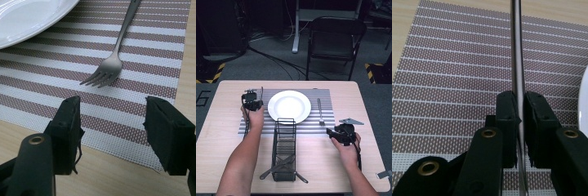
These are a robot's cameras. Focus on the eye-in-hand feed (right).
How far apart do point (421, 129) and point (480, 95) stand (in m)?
0.049

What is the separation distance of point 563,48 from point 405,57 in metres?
0.151

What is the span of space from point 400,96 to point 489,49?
8.6cm

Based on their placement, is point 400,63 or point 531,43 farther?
point 531,43

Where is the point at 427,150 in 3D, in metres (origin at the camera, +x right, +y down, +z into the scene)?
(-0.041, 0.035, 0.122)

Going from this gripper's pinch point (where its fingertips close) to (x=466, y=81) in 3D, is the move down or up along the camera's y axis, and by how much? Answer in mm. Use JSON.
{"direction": "up", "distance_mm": 21}

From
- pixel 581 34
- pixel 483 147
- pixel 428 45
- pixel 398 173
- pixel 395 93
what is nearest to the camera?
pixel 483 147

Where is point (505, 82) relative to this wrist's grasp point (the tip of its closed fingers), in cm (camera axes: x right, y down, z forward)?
(-0.6, -2.1, 4.1)

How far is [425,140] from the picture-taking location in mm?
125

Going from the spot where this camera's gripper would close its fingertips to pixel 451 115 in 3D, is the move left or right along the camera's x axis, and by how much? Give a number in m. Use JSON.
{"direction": "left", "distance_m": 0.047}

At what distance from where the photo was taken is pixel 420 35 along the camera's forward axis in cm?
16.5

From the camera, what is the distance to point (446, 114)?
13.5cm

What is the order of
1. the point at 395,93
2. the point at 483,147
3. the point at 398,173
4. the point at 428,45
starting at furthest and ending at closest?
the point at 428,45 > the point at 395,93 > the point at 398,173 > the point at 483,147

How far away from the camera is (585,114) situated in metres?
0.109

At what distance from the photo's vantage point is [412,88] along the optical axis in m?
0.141

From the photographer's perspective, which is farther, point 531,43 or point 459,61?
point 531,43

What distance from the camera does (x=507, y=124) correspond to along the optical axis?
0.252 feet

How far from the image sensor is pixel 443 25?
17.4 cm

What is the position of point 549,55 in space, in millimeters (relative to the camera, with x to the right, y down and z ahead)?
(60, -43, 175)

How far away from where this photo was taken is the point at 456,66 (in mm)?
155

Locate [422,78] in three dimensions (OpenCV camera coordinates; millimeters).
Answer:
(-53, -16, 146)

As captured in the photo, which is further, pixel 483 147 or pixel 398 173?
pixel 398 173

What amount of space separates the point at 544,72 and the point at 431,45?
0.345 ft

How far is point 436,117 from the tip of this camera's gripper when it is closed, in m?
0.062

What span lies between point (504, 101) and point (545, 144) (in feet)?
0.097

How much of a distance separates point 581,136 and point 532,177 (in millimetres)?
64

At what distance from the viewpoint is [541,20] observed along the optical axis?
19.7cm
